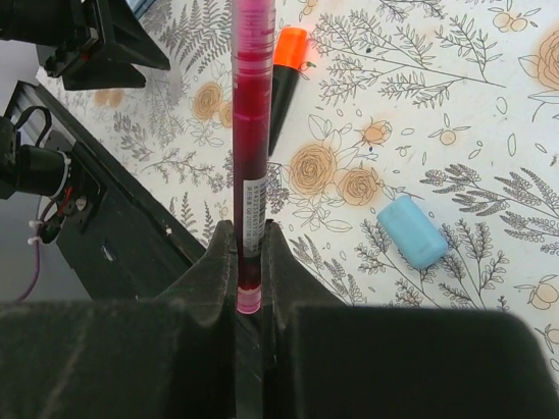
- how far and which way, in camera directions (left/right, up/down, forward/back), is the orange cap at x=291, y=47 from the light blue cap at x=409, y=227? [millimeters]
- left by 61 mm, then up by 134 mm, then forward by 90 mm
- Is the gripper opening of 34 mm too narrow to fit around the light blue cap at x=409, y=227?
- no
